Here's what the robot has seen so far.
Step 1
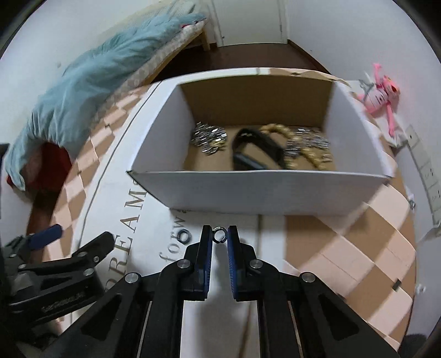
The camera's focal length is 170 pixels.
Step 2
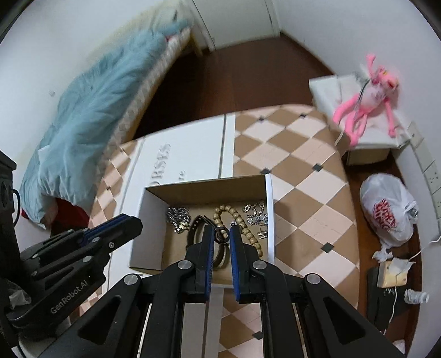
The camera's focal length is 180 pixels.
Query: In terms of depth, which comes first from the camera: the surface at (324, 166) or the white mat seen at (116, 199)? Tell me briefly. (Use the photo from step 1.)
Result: That's the surface at (324, 166).
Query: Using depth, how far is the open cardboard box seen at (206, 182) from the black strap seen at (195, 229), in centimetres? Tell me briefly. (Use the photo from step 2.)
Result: Just about 8.0 centimeters.
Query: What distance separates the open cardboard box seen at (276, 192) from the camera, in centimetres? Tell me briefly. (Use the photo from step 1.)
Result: 10.4 centimeters.
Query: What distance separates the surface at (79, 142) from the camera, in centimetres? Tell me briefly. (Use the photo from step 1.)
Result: It's 29.8 centimeters away.
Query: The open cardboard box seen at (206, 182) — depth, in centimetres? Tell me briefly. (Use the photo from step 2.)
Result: Around 21.4 centimeters.
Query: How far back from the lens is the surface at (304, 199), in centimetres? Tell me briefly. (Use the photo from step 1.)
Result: That's 10.8 centimeters.
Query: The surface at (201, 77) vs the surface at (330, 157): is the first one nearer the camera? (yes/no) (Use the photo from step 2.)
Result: no
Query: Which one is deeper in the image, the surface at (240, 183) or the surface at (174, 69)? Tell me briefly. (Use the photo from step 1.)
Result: The surface at (174, 69).
